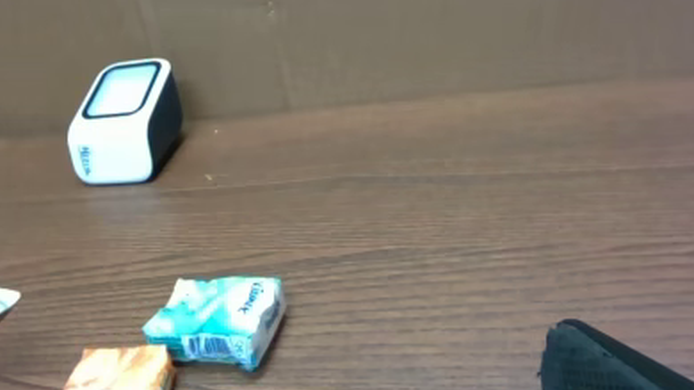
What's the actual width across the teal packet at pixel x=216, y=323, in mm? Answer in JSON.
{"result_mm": 47}
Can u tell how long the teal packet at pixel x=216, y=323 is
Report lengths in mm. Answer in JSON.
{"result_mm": 75}
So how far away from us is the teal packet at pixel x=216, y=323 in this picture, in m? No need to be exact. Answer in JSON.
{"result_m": 0.32}
